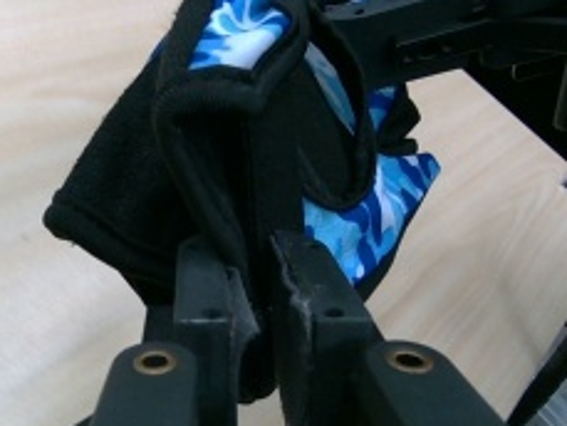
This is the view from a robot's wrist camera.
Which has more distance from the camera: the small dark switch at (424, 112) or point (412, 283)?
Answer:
I can't answer that: there isn't a small dark switch in the photo.
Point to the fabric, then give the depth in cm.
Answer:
(258, 313), 9.2 centimeters
